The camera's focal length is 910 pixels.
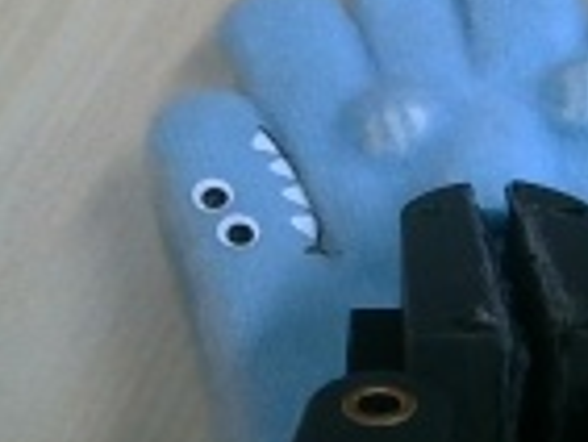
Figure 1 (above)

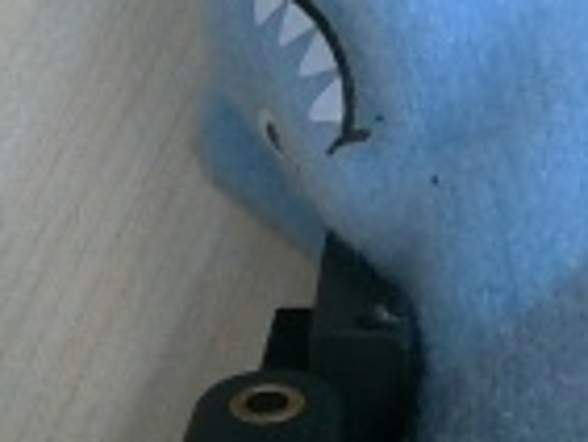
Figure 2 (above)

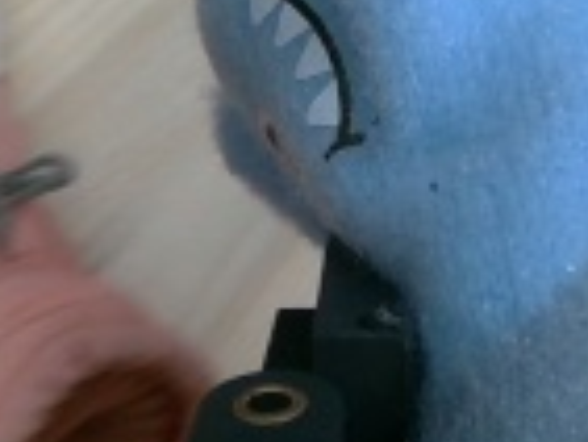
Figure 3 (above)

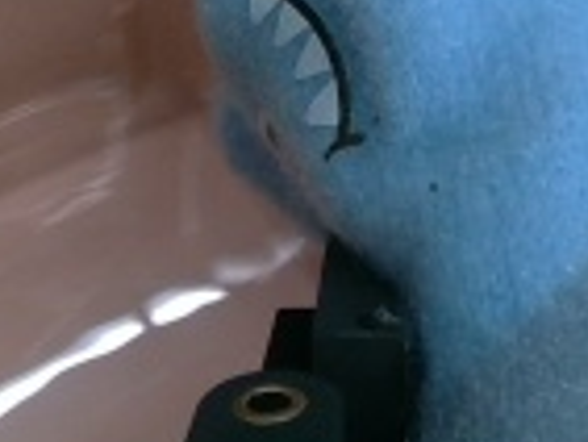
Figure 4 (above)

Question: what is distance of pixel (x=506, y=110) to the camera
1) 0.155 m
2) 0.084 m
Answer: 2)

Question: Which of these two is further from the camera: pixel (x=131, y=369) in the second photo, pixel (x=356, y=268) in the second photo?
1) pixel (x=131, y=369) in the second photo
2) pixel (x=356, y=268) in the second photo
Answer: 1)

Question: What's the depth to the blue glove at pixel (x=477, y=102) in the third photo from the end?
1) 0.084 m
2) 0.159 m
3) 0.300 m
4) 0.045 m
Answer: 1)

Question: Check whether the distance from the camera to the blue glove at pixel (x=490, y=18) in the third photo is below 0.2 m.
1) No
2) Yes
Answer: 2)

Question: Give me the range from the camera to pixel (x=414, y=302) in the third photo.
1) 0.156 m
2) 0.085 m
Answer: 2)

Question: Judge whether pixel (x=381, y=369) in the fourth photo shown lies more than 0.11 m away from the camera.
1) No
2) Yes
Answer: 1)

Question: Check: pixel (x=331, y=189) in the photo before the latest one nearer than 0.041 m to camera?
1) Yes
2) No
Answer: 2)

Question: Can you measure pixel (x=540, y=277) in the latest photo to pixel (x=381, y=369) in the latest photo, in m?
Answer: 0.016 m.

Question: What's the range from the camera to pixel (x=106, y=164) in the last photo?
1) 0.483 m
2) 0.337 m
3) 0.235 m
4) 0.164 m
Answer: 3)

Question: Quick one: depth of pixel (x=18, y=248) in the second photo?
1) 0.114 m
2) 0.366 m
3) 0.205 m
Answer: 1)

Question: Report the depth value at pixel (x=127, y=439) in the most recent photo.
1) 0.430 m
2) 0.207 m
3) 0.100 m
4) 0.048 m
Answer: 2)

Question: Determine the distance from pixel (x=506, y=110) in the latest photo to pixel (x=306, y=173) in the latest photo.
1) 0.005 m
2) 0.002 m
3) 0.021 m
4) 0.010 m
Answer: 3)

